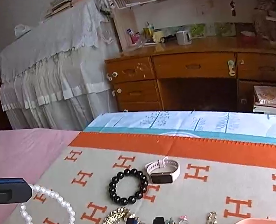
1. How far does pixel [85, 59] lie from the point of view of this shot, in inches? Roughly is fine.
58 in
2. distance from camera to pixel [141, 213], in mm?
337 mm
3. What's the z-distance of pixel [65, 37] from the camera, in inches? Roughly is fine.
61 in
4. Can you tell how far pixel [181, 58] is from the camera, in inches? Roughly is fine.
47 in
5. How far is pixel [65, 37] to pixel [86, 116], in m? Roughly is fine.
0.67 m
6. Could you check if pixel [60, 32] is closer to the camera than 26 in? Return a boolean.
false
